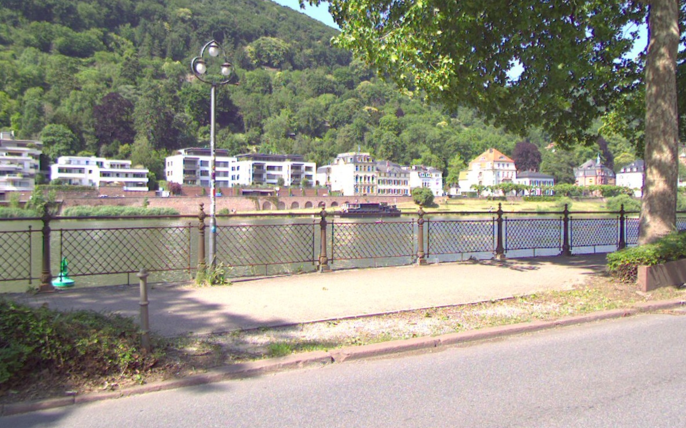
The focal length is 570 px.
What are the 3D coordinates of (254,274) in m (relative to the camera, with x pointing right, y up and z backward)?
(-1.58, -1.03, -10.04)

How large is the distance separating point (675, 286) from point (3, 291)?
10758 millimetres

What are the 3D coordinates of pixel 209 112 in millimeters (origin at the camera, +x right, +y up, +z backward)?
(-2232, 1635, -9315)

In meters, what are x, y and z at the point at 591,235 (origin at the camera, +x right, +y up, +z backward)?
(6.83, -0.56, -16.35)

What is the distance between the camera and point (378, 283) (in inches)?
380

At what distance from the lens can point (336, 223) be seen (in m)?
11.3

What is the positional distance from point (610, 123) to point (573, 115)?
27.7 feet

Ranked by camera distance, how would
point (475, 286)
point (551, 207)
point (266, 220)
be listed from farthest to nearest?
point (551, 207) > point (266, 220) > point (475, 286)

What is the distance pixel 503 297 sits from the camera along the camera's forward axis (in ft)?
29.8

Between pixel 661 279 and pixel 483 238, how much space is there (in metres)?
4.17

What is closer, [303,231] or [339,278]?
[339,278]

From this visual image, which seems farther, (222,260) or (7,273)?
(222,260)

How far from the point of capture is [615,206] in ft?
54.9

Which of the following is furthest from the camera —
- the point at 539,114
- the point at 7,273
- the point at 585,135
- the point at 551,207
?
the point at 539,114

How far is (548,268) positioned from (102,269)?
27.4ft

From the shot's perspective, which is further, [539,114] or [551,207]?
[539,114]

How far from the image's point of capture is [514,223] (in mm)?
14292

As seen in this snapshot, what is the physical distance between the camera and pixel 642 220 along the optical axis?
1187 centimetres

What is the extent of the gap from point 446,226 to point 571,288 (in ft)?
12.3

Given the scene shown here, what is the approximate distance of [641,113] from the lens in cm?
1183

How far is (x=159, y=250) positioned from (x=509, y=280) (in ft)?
19.6

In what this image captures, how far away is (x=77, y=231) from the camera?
865 cm

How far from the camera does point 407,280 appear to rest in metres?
9.90
